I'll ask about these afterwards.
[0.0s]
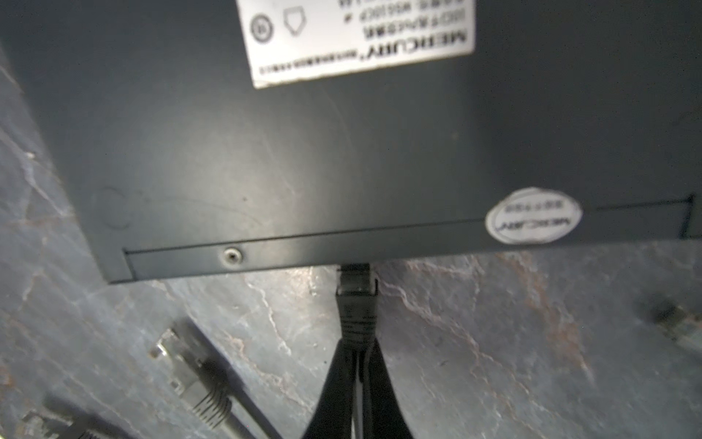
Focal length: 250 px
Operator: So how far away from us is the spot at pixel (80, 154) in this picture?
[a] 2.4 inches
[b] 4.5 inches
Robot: a
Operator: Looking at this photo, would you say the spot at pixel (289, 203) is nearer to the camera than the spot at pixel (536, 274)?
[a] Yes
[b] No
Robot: a
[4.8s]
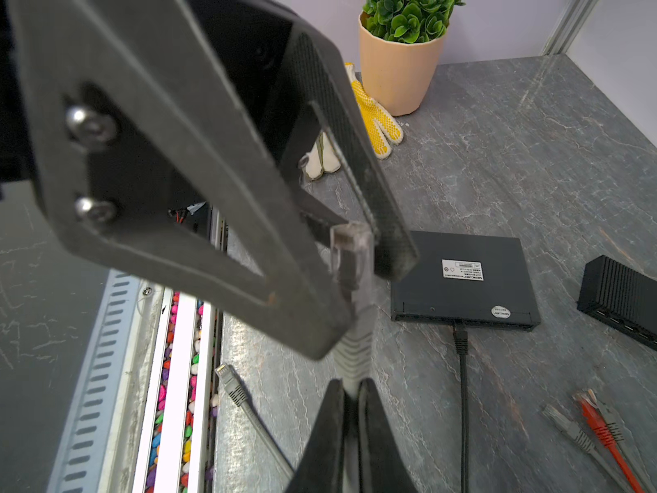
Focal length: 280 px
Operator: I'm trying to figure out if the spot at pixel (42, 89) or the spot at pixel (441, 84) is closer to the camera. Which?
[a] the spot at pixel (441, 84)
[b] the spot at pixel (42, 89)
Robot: b
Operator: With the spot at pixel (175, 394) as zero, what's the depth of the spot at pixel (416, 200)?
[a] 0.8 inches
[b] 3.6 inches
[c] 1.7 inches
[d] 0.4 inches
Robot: b
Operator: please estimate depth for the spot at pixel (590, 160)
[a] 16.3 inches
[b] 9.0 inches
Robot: a
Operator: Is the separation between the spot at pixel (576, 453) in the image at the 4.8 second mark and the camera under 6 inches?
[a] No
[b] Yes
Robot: a
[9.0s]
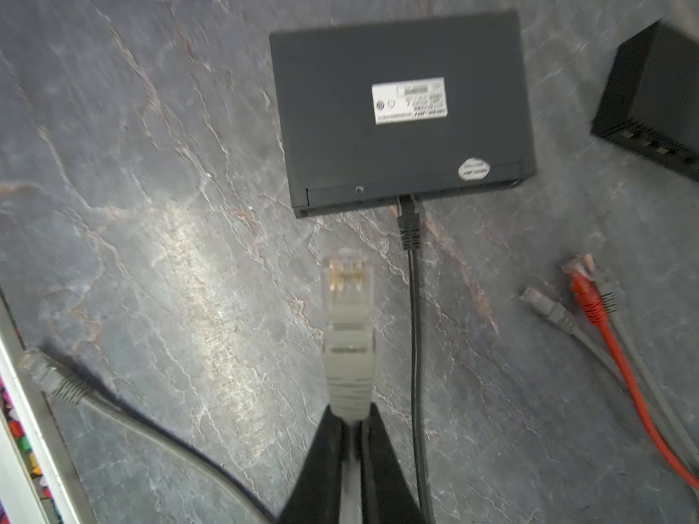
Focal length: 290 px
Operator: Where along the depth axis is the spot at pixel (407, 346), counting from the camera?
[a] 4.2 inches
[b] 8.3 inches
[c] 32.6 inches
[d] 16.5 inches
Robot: b
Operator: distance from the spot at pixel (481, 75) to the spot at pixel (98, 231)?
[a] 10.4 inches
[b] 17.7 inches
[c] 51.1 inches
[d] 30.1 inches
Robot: a
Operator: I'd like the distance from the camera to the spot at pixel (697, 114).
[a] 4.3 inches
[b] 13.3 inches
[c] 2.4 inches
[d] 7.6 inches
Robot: d
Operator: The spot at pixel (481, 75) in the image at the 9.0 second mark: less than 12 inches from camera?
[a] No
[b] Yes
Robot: b
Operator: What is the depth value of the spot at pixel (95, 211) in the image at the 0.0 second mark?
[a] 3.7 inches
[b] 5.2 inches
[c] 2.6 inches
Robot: c
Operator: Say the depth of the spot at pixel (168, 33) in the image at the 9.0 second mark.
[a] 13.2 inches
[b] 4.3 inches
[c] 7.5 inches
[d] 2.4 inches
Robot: c
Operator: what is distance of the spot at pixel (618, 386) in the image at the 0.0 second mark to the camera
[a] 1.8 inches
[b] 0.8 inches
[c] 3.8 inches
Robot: c
